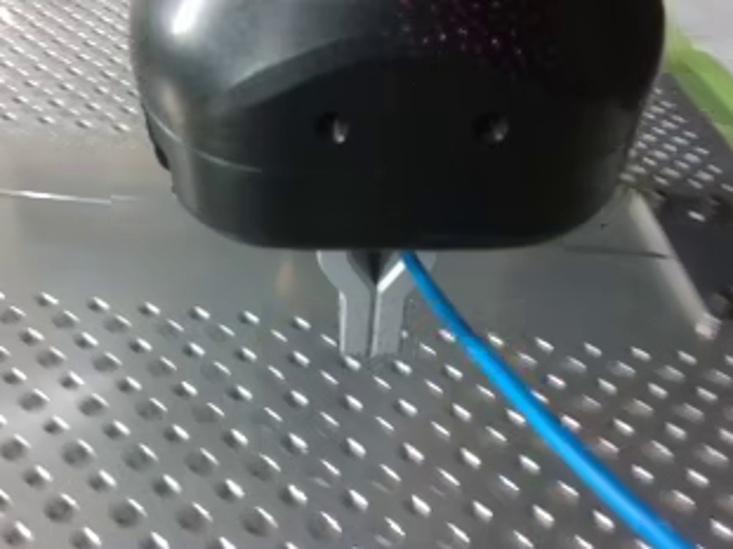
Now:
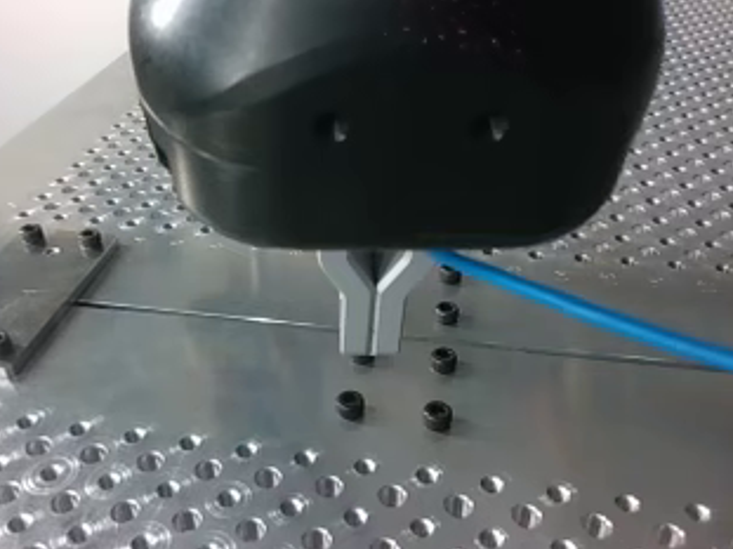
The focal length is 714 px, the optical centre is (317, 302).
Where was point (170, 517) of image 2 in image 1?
out of view
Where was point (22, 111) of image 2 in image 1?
out of view
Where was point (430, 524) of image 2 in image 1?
out of view
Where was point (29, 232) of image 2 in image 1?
out of view
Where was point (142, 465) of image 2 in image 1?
out of view
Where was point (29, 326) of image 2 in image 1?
out of view
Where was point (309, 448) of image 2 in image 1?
out of view
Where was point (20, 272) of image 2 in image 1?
out of view
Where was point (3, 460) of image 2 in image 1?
out of view
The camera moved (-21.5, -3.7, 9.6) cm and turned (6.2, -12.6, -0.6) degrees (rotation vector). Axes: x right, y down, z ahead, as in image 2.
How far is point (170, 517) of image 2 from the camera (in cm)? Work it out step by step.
In image 1: out of view, so can't triangulate
Depth ≈ 21.9 cm
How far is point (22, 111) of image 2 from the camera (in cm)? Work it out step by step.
In image 1: out of view, so can't triangulate
Depth ≈ 161.8 cm
